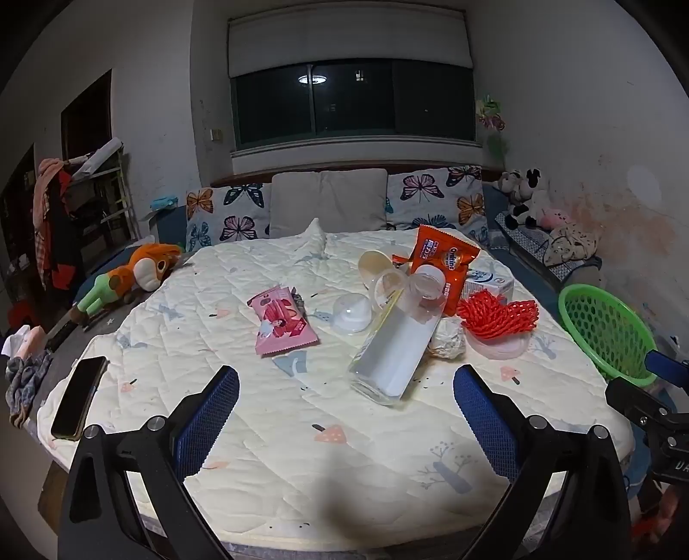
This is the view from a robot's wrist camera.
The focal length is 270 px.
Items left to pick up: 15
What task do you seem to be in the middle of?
It looks like I'm tidying up or sorting the assorted items lying on the quilted cloth, though nothing is in my gripper yet.
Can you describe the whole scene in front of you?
I see a room with a table or bed-like surface covered by a patterned, quilted cream cloth, with a phone, a pink packet, an orange packet, a clear bottle and other small items on it. Behind it are butterfly-print cushions and a dark window, with stuffed toys at the sides. The black and blue fingers of a gripper reach in from the bottom of the view.
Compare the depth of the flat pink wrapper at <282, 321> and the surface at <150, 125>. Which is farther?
surface at <150, 125>
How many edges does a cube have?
A cube has 12 edges.
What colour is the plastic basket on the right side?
The plastic basket is bright green.
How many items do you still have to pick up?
I still have 15 items to pick up.
